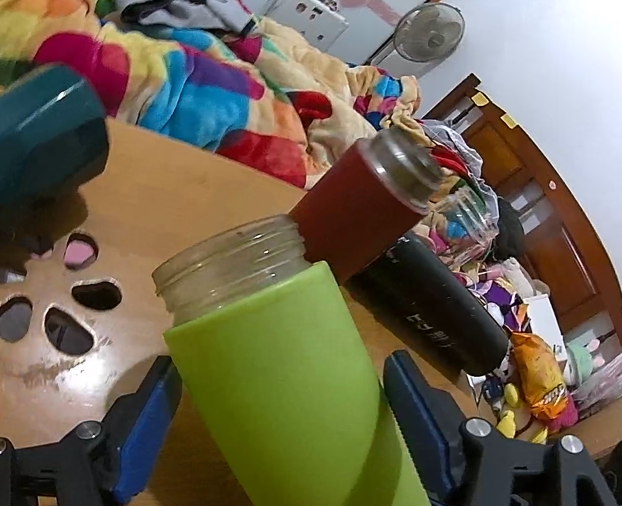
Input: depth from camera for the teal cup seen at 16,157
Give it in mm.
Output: approx. 102 millimetres
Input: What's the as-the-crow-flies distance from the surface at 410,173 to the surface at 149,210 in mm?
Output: approx. 159 millimetres
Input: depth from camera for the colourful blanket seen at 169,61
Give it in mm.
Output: approx. 392 millimetres
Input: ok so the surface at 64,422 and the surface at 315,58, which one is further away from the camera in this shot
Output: the surface at 315,58
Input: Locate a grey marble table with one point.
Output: not in frame
